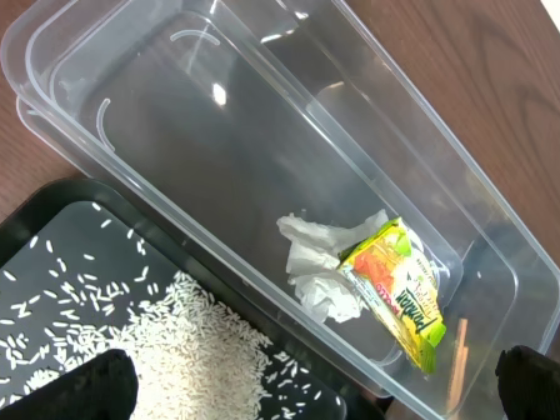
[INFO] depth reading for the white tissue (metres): 0.26
